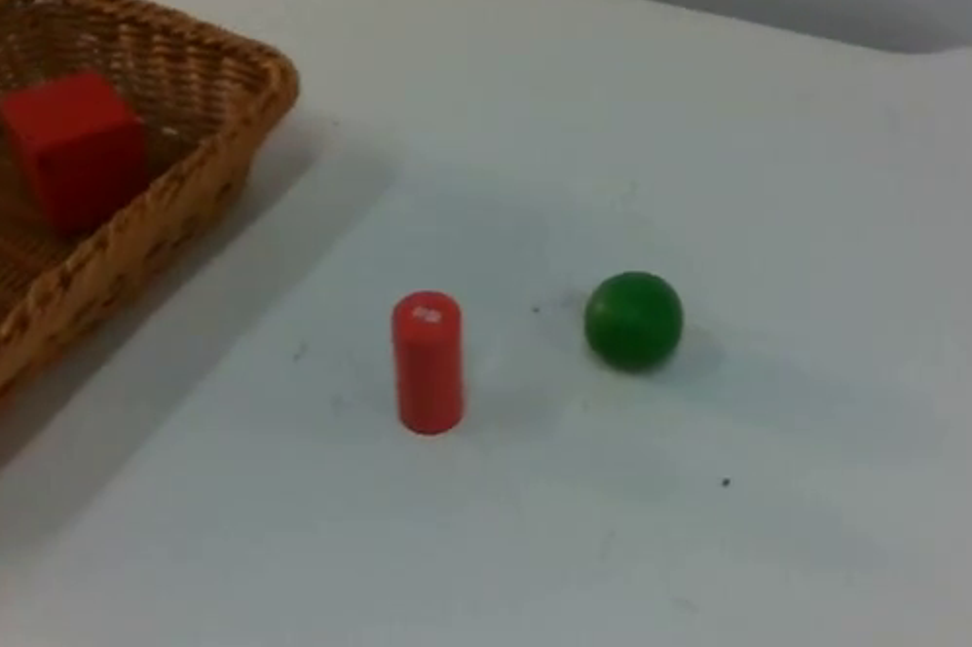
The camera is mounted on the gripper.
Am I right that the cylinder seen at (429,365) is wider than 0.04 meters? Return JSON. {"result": false}
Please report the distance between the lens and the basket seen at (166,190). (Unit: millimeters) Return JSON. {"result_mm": 529}
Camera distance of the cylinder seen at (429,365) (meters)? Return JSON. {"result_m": 0.478}
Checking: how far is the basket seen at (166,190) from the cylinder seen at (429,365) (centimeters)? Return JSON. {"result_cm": 15.3}
